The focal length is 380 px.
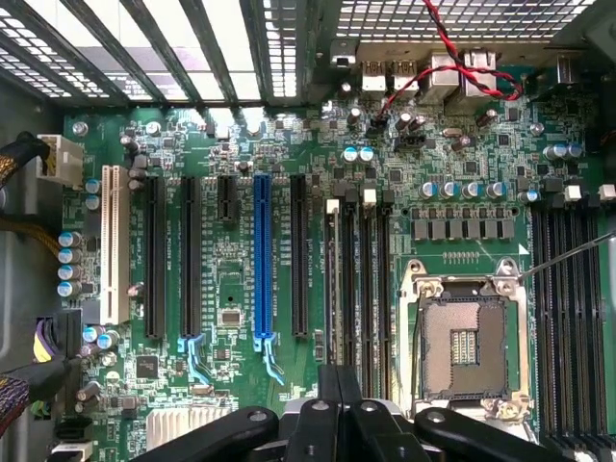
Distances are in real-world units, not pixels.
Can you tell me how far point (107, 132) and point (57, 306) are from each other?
0.10m

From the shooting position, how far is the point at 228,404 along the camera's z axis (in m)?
0.21

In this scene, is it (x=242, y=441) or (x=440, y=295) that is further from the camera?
(x=440, y=295)

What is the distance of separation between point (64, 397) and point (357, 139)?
0.21 m

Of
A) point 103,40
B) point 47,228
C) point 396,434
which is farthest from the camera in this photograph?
point 47,228

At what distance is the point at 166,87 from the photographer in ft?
0.65

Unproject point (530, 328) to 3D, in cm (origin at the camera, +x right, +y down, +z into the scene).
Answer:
(13.3, 5.5, 22.3)

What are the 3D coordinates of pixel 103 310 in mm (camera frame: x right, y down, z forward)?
(-109, 40, 200)

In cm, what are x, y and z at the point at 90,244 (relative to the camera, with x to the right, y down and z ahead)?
(-12.3, 0.5, 21.4)

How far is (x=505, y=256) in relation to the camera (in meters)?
0.22

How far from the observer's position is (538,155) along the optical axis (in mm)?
227

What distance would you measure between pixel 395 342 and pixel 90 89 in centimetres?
21.6

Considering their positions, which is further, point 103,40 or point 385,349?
point 385,349

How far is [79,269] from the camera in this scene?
0.21 metres

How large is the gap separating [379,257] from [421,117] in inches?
3.25

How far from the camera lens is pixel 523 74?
0.22 meters

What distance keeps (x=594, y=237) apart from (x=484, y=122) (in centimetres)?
9.4

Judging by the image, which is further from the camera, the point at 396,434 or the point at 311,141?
the point at 311,141

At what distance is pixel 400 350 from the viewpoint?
0.716 feet

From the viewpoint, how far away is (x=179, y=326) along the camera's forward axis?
211 mm

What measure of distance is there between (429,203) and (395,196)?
21 mm

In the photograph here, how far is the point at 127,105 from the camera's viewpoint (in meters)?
0.22

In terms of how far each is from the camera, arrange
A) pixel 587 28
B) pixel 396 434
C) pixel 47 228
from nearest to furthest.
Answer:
pixel 396 434 → pixel 587 28 → pixel 47 228
